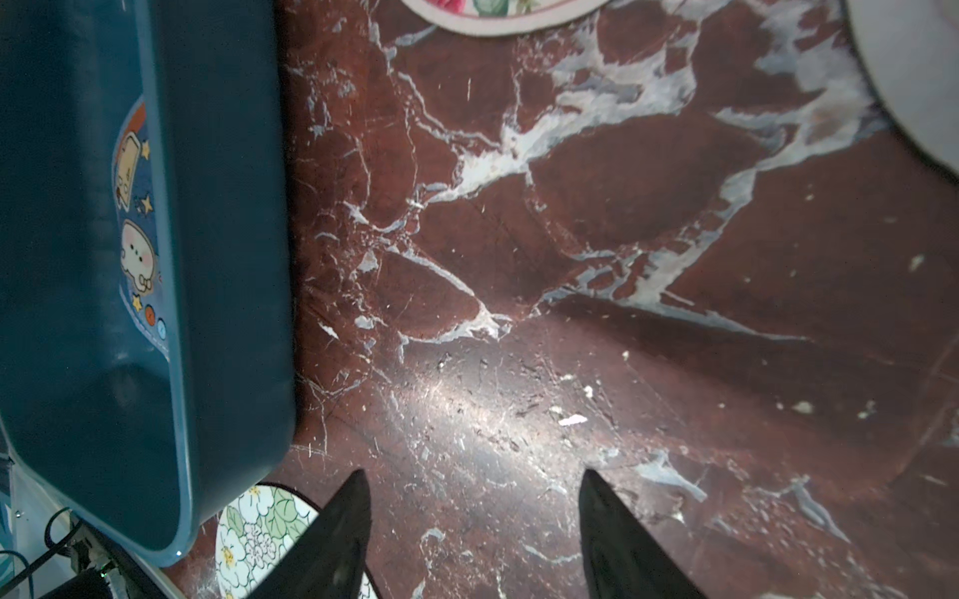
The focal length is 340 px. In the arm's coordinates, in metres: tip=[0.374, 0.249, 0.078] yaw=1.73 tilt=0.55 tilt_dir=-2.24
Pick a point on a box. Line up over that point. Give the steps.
Box: pixel (224, 208)
Spot straight below the gripper: (526, 404)
Gap right in the picture ≈ -0.127 m
Gap up in the picture ≈ 0.082 m
Picture right, in the arm's axes = (cos(yaw), sin(yaw)) = (cos(1.73), sin(1.73)) = (-0.159, 0.987)
Picture up, in the arm's axes = (-sin(yaw), cos(yaw)) = (-0.987, -0.159)
Move = gap right * picture right + gap up * picture up = -0.127 * (-0.159, 0.987) + 0.082 * (-0.987, -0.159) = (-0.061, -0.138) m
Target = tip + move = (0.374, 0.249) + (-0.061, -0.138) = (0.313, 0.111) m
Distance to move = sqrt((-0.061)^2 + (-0.138)^2) = 0.151 m
Already lined up (within 0.02 m)? 0.151 >= 0.02, so no
